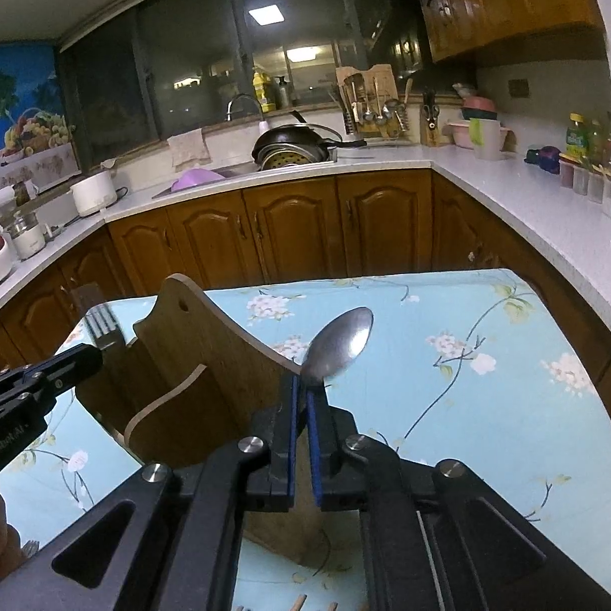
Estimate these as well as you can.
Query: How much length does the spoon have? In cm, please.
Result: The length of the spoon is about 3.7 cm.
